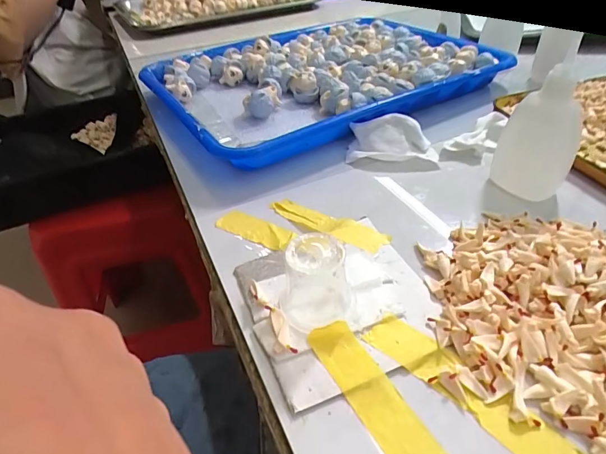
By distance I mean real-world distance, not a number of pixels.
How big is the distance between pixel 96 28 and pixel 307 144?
105.5 cm

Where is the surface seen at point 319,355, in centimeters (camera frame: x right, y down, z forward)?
(0.8, 5.9, 17.6)

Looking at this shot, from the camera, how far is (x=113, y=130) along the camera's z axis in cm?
88.2

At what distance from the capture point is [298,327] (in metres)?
0.19

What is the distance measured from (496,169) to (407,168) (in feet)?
0.20

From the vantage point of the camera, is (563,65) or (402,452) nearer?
(402,452)

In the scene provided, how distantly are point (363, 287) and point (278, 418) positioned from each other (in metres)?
0.07

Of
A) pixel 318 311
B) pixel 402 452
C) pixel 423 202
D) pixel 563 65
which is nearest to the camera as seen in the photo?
pixel 402 452

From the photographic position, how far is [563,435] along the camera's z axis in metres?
0.15

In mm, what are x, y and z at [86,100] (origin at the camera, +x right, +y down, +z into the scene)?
(-523, -307, 936)

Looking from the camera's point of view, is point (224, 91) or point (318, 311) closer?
point (318, 311)

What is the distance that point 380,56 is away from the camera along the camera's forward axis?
0.40 m

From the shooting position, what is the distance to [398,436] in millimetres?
152

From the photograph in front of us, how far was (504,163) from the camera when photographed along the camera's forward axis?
265mm

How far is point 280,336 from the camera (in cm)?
18.1

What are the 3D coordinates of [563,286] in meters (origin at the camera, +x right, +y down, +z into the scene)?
(0.125, 0.029, 0.186)

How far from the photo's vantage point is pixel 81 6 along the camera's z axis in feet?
3.35

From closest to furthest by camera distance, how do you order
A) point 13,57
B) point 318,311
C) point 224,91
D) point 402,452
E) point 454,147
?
1. point 402,452
2. point 318,311
3. point 454,147
4. point 224,91
5. point 13,57

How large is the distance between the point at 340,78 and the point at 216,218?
20.3 centimetres

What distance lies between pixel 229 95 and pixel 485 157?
0.26m

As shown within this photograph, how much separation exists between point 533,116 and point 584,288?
0.361ft

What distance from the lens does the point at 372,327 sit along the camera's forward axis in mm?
185
